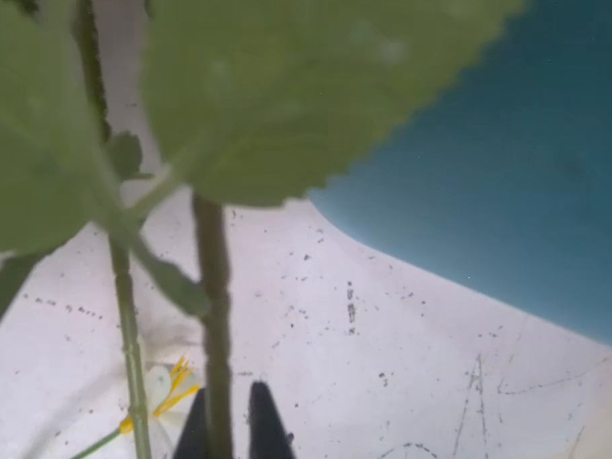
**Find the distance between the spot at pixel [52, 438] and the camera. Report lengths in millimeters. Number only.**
127

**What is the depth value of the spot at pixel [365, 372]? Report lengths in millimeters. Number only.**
187

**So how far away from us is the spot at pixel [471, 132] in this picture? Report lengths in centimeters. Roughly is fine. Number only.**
8

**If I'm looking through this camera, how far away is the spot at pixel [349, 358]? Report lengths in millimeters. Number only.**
181

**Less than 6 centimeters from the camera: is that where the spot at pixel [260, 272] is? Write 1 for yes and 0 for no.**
0

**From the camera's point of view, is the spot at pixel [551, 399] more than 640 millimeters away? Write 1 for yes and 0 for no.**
0

